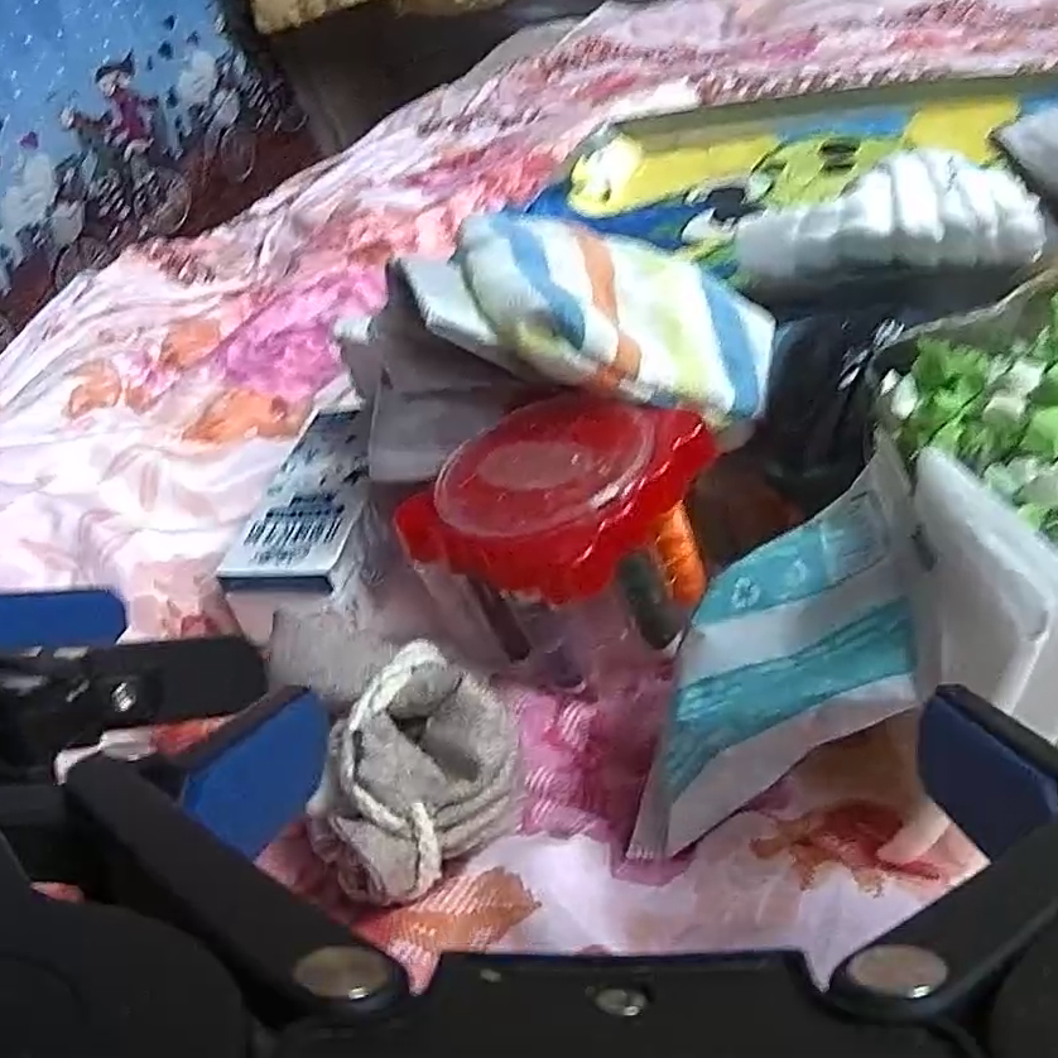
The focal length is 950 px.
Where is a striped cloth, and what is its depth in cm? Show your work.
Location: (629, 318)
Edges: (462, 271), (767, 361)
Span in pixels = sqrt((767 - 462)**2 + (361 - 271)**2) = 318 px
Actual span ~ 10.1 cm
Depth = focal length * actual span / span in pixels = 950 * 10.1 / 318 = 30.2 cm
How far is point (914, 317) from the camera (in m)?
0.288
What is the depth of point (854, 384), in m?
0.271
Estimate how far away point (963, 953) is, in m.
0.061
